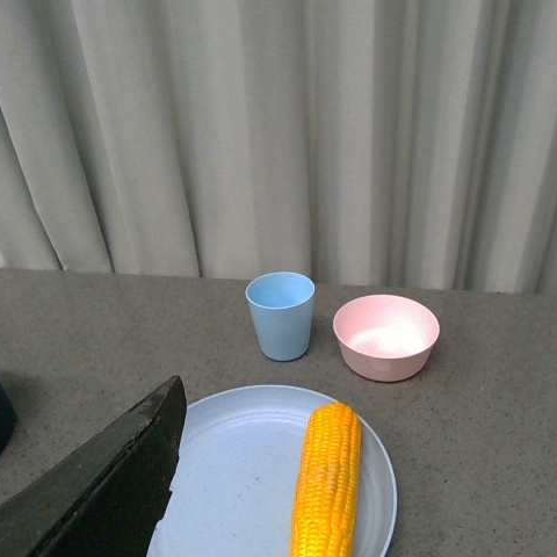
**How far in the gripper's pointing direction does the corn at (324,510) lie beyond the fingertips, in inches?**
Around 4.9 in to go.

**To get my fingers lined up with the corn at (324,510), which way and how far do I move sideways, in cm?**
1.2 cm left, more or less.

